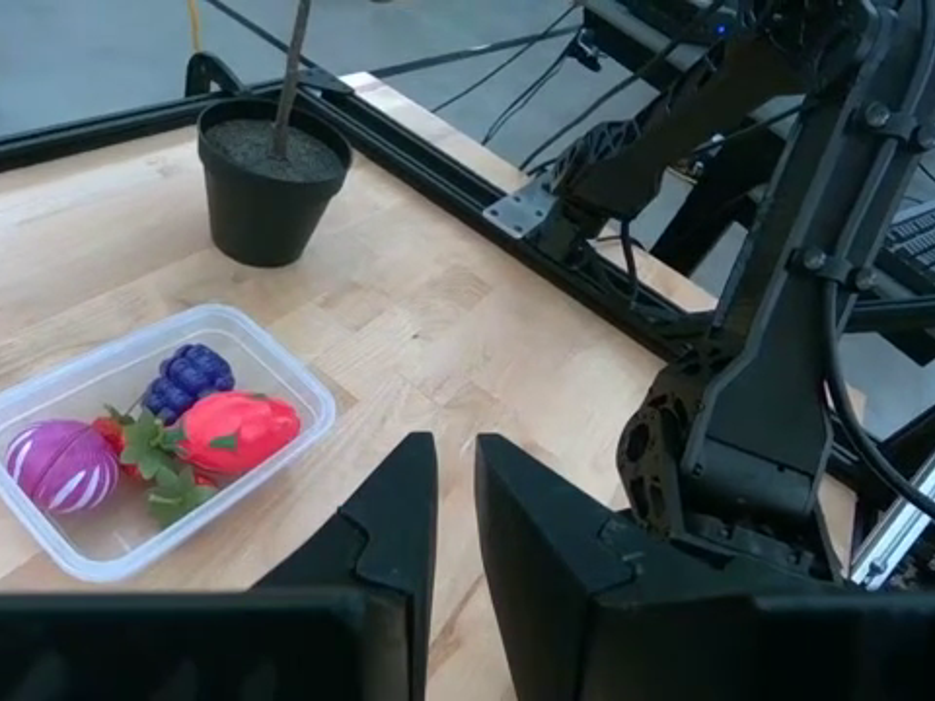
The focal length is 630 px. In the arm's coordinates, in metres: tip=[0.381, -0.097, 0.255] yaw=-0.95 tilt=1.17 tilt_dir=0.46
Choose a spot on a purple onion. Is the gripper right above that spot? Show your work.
Purple onion: pixel (61, 464)
Spot straight below the gripper: below the picture
Offset right in the picture: about -0.112 m
Offset up in the picture: about 0.119 m
Picture right, in the arm's axes = (cos(yaw), sin(yaw)) = (cos(-0.95), sin(-0.95)) = (0.582, -0.813)
Picture up, in the arm's axes = (-sin(yaw), cos(yaw)) = (0.813, 0.582)
Move = offset right * picture right + offset up * picture up = -0.112 * (0.582, -0.813) + 0.119 * (0.813, 0.582) = (0.032, 0.160) m
New position = tip + move = (0.381, -0.097) + (0.032, 0.160) = (0.413, 0.063) m
Distance to move = sqrt(0.032^2 + 0.160^2) = 0.163 m
Lined up (within 0.02 m)? 0.163 >= 0.02, so no
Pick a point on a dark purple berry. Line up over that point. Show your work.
Dark purple berry: pixel (189, 376)
Spot straight below the gripper: below the picture
Offset right in the picture: about -0.067 m
Offset up in the picture: about 0.195 m
Picture right, in the arm's axes = (cos(yaw), sin(yaw)) = (cos(-0.95), sin(-0.95)) = (0.582, -0.813)
Picture up, in the arm's axes = (-sin(yaw), cos(yaw)) = (0.813, 0.582)
Move = offset right * picture right + offset up * picture up = -0.067 * (0.582, -0.813) + 0.195 * (0.813, 0.582) = (0.120, 0.168) m
New position = tip + move = (0.381, -0.097) + (0.120, 0.168) = (0.501, 0.071) m
Distance to move = sqrt(0.120^2 + 0.168^2) = 0.206 m
Lined up before the move (within 0.02 m)? 0.206 >= 0.02, so no
